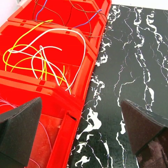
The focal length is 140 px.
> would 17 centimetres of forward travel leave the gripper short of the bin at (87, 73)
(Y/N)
N.
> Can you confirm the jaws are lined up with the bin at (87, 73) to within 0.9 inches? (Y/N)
N.
